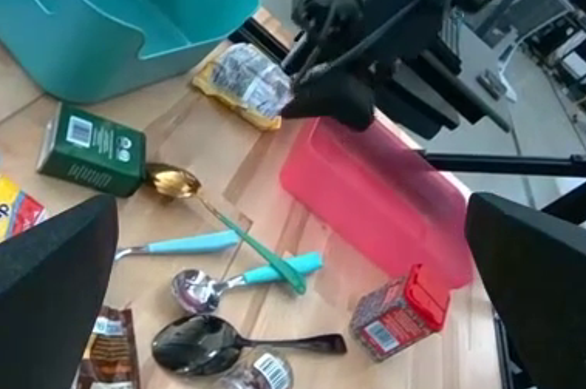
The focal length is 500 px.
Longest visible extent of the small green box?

about 8.2 cm

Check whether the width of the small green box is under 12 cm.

yes

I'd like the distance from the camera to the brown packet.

about 31.4 cm

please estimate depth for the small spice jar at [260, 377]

about 35.3 cm

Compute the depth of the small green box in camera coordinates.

about 40.2 cm

